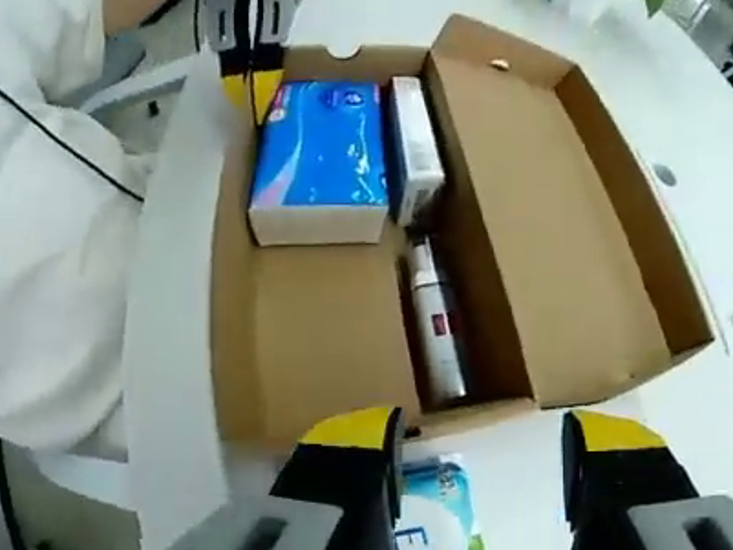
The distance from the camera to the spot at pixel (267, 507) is 6.5 cm.
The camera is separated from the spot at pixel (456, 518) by 17.0 cm.
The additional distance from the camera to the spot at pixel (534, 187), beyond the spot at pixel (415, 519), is 8.0 cm.
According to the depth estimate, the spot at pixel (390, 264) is 29.9 cm from the camera.
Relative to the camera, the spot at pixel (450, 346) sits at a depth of 24.4 cm.
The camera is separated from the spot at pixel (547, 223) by 23.4 cm.
